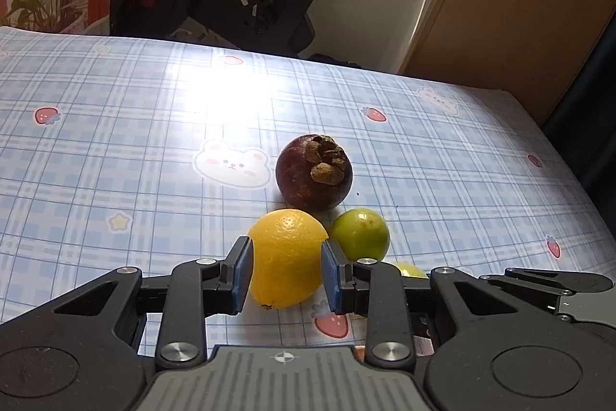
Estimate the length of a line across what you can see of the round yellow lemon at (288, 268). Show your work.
Real size ~ 6.0 cm
Edge pixels: (287, 209), (289, 305)
Size in pixels = sqrt((289 - 287)**2 + (305 - 209)**2) = 96 px
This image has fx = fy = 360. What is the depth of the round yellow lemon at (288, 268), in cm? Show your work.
Depth = focal length * real size / size in pixels = 360 * 6.0 / 96 = 22.5 cm
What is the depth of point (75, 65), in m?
0.348
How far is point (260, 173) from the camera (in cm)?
30.7
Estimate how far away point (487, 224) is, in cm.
32.7
